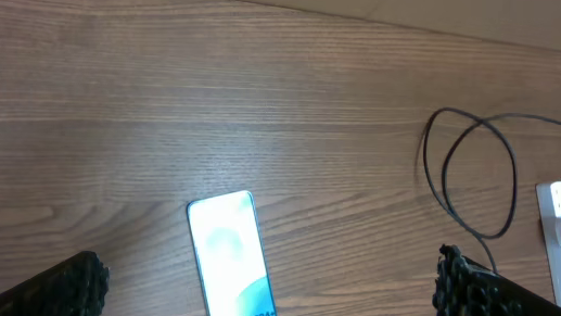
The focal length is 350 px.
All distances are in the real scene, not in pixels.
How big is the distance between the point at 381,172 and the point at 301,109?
0.15 meters

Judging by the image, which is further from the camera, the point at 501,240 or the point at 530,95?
the point at 530,95

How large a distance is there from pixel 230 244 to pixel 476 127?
0.45 m

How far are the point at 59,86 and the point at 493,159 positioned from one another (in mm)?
637

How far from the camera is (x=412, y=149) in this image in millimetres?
531

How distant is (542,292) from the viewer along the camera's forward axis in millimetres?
596

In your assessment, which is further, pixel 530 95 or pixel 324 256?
pixel 530 95

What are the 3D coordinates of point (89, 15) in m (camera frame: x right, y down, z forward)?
(-0.215, -0.160, 0.384)

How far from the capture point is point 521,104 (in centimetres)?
63.9

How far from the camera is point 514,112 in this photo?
630 millimetres

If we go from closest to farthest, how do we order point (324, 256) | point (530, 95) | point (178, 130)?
1. point (178, 130)
2. point (324, 256)
3. point (530, 95)

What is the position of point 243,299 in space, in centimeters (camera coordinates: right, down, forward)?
(-4.2, 15.8, 40.1)

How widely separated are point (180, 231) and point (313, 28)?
0.32 meters

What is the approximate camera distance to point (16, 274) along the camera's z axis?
0.33m

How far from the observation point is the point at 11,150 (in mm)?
342

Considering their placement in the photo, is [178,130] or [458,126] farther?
[458,126]

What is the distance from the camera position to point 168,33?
1.361ft

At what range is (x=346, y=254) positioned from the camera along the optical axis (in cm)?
46.7

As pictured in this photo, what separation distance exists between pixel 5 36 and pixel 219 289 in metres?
0.35

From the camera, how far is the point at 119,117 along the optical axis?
1.257 ft

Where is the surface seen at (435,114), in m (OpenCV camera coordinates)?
(0.245, -0.069, 0.557)

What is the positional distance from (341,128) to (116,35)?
0.30 m

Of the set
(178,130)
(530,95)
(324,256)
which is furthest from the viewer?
(530,95)
